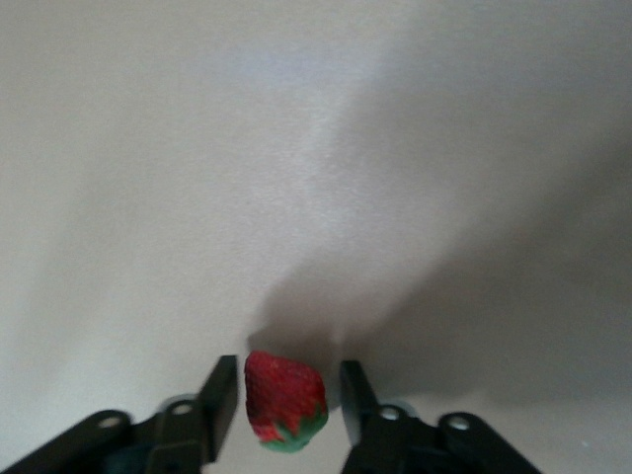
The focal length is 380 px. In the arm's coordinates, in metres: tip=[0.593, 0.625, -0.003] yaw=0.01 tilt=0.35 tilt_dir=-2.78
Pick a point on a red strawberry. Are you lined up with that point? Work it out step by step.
Red strawberry: at (286, 405)
Going straight down, the gripper lands at: (293, 377)
Offset right in the picture ≈ 0.009 m
Offset up in the picture ≈ 0.007 m, ignoring height (the point only appears below the landing spot because of the viewpoint)
Picture right, in the arm's axes = (cos(yaw), sin(yaw)) = (cos(0.01), sin(0.01)) = (1.000, 0.010)
Picture up, in the arm's axes = (-sin(yaw), cos(yaw)) = (-0.010, 1.000)
Move = offset right · picture right + offset up · picture up = 0.009 · (1.000, 0.010) + 0.007 · (-0.010, 1.000) = (0.009, 0.007) m
New position = tip + move = (0.593, 0.625) + (0.009, 0.007) = (0.602, 0.632) m
Length of the move = √(0.009² + 0.007²) = 0.011 m
Lined up (within 0.02 m)? 0.011 < 0.02, so yes
